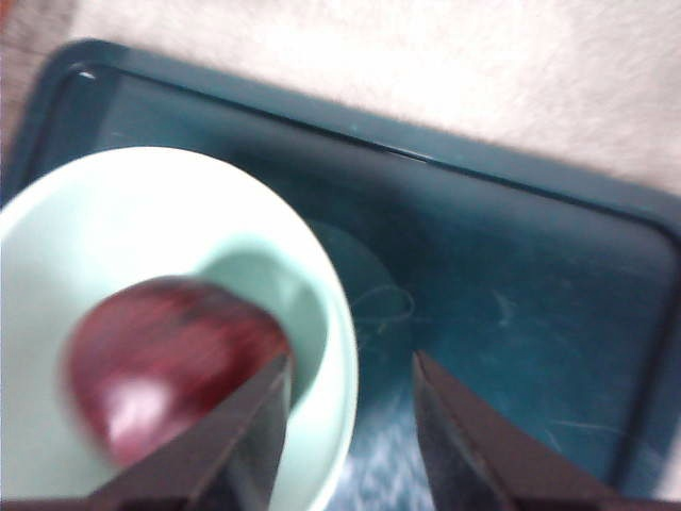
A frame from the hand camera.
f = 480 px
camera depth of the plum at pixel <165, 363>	0.123 meters
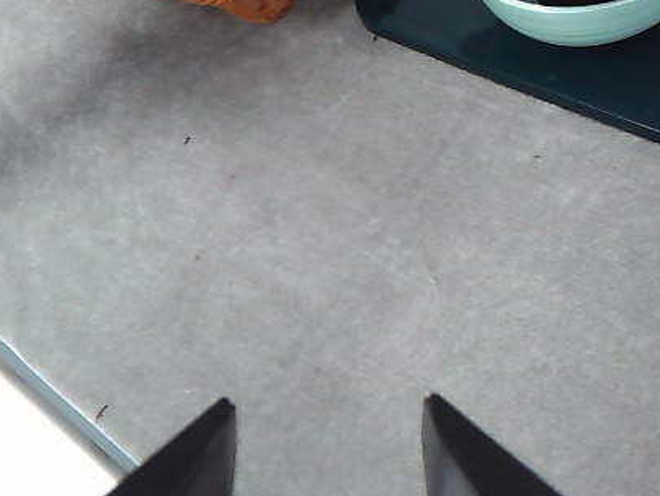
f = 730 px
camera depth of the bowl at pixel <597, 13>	0.298 meters
